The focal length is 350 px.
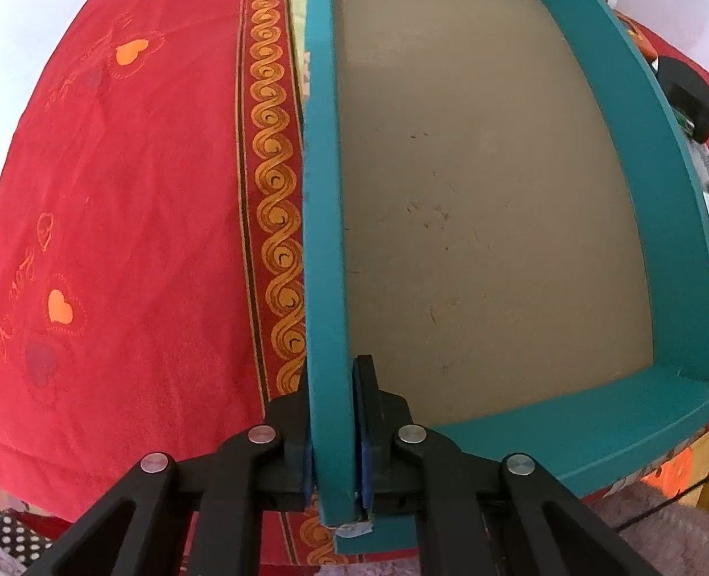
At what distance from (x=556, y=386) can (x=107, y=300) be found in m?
0.206

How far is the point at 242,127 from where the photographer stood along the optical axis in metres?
0.144

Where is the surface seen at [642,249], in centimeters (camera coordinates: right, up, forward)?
(16.7, 2.1, 15.1)

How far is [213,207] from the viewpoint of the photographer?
137 millimetres

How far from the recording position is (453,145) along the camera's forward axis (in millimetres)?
149

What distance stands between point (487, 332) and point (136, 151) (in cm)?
18.4

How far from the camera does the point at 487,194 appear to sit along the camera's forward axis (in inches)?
5.76

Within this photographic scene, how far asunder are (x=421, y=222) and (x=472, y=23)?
0.495 ft

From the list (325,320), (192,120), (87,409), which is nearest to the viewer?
(325,320)

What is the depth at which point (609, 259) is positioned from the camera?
14.7cm

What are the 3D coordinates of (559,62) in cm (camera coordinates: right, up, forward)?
(14.0, 14.9, 16.8)

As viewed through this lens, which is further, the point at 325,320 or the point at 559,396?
the point at 559,396

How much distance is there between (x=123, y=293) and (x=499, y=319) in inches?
6.40

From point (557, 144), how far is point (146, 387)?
233mm

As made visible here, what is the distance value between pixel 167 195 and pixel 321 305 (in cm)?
10.3

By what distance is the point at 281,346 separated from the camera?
0.428 feet

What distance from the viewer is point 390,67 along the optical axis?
15.4 centimetres

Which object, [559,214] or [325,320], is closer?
[325,320]

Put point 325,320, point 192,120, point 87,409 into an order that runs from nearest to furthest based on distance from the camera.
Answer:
point 325,320 < point 87,409 < point 192,120

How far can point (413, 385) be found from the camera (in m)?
0.131

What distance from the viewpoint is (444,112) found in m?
0.151

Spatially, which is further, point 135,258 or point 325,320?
point 135,258

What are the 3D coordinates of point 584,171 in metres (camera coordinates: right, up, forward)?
(0.128, 0.063, 0.154)
